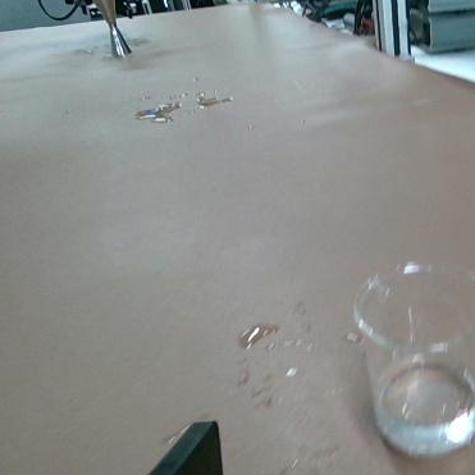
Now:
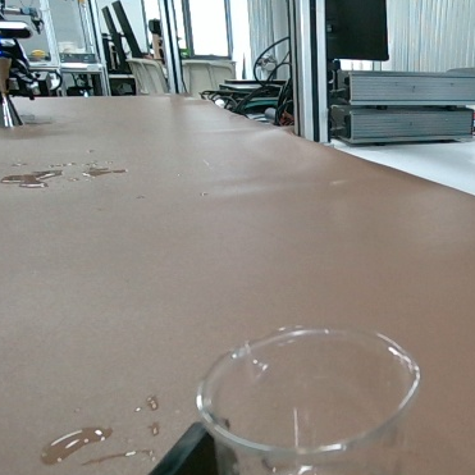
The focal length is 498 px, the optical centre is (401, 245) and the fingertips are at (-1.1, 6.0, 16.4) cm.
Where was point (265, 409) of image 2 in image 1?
[391, 318]
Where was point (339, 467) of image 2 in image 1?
[441, 356]
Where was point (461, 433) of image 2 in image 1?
out of view
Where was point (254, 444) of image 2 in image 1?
[385, 341]
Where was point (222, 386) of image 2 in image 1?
[365, 306]
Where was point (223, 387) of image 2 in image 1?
[366, 306]
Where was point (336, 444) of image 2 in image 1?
[439, 344]
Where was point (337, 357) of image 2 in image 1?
[437, 286]
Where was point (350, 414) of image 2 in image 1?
[444, 319]
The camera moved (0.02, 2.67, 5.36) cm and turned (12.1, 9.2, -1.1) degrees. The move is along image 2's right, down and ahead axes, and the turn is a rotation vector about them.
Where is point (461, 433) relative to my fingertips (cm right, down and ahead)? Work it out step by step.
Match in image 1: out of view, so can't triangulate
Depth ≈ 18.7 cm
Right of the camera = (x - centre x) * depth / focal length = (461 - 401) * 18.7 / 498 = 2.3 cm
Down from the camera = (y - centre y) * depth / focal length = (433 - 245) * 18.7 / 498 = 7.1 cm
Offset = (right, down, depth) - fingertips = (2.3, 7.1, 18.7) - (-1.1, 6.0, 16.4) = (3.4, 1.1, 2.3) cm
Is that point where the fingertips would close? no
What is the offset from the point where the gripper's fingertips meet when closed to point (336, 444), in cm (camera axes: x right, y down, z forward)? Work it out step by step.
Match in image 1: (439, 344)
Lens distortion: small, but the parallax is too slight for a reliable depth
Depth ≈ 16.6 cm
Right of the camera = (x - centre x) * depth / focal length = (336 - 401) * 16.6 / 498 = -2.2 cm
Down from the camera = (y - centre y) * depth / focal length = (444 - 245) * 16.6 / 498 = 6.6 cm
Offset = (right, down, depth) - fingertips = (-2.2, 6.6, 16.6) - (-1.1, 6.0, 16.4) = (-1.1, 0.6, 0.2) cm
Is that point where the fingertips would close? yes
